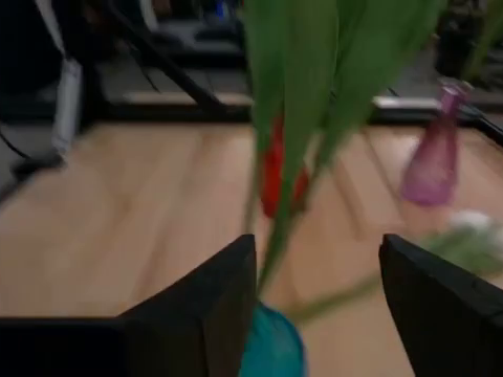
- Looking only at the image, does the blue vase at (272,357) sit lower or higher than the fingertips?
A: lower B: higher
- A
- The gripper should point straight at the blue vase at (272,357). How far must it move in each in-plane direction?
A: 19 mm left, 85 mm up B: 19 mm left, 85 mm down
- B
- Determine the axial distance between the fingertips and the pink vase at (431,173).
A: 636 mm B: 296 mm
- B
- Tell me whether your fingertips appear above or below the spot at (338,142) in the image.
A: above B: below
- B
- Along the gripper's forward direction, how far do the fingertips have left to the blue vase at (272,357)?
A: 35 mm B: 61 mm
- A
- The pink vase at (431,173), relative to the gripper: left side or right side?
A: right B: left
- A
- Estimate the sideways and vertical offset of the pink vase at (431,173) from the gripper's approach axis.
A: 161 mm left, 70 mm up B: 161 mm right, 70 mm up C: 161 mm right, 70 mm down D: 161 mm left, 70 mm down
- C
